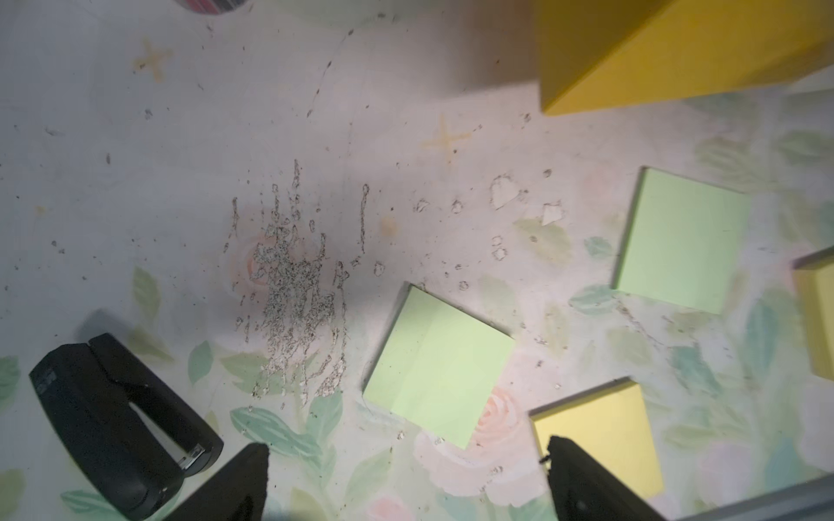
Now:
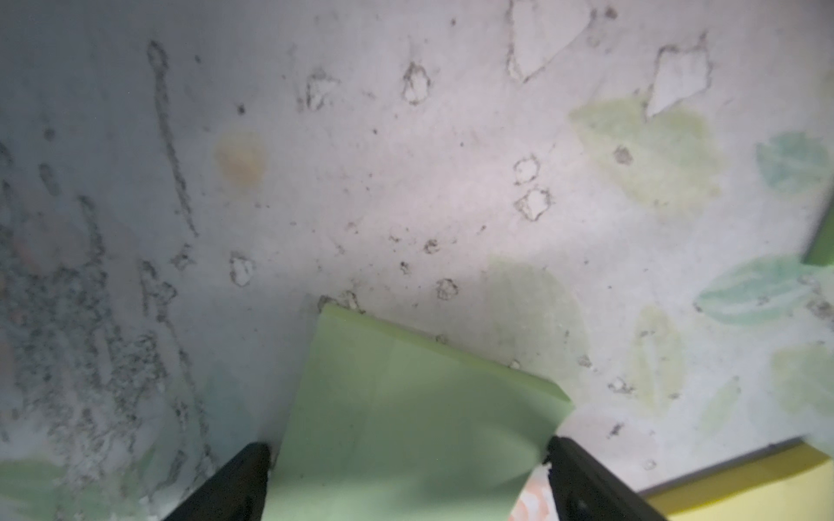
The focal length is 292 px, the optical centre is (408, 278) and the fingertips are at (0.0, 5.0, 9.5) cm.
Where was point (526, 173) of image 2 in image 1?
[496, 242]
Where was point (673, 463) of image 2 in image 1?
[569, 386]
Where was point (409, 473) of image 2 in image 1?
[442, 369]
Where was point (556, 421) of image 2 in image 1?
[511, 353]
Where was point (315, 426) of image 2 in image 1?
[401, 340]
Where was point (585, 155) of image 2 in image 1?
[519, 237]
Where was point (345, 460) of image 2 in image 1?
[412, 359]
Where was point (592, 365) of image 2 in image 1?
[526, 328]
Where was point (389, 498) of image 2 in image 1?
[431, 383]
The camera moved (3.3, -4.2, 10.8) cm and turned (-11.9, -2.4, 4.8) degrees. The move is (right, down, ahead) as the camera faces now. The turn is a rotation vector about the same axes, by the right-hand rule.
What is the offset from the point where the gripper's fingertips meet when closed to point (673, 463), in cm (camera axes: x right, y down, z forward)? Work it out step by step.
In image 1: (569, 386)
Lens distortion: small
Corrected for the turn = (569, 386) rotated by (11.9, 2.4, -4.8) degrees = (583, 309)
Shift in y = 309 - 463 = -154 px
Pixels from centre = 309 - 278 = 31 px
Depth = (focal length * move down - pixels from centre * move ahead) / shift = (292 * (-4.2) - 31 * 10.8) / (-154) = (-1226.4 - 334.8) / (-154) = -1561.2 / (-154) = 10.1 cm
Right of the camera ~ 9.3 cm
Down from the camera ~ 6.0 cm
From the fingertips = (right, down, depth) - fingertips = (9.3, 6.0, 10.1) - (0.0, 5.0, 9.5) = (9.3, 1.0, 0.6) cm
Between the fingers? no
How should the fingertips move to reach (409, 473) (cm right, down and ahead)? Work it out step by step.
In image 1: (442, 369)
Lens distortion: small
Corrected for the turn = (442, 369) rotated by (11.9, 2.4, -4.8) degrees = (458, 303)
Shift in y = 303 - 473 = -170 px
Pixels from centre = 303 - 278 = 25 px
Depth = (focal length * move down - pixels from centre * move ahead) / shift = (292 * (-4.2) - 25 * 10.8) / (-170) = (-1226.4 - 270) / (-170) = -1496.4 / (-170) = 8.8 cm
Right of the camera ~ 0.1 cm
Down from the camera ~ 5.5 cm
From the fingertips = (right, down, depth) - fingertips = (0.1, 5.5, 8.8) - (0.0, 5.0, 9.5) = (0.1, 0.5, -0.7) cm
Between the fingers? yes
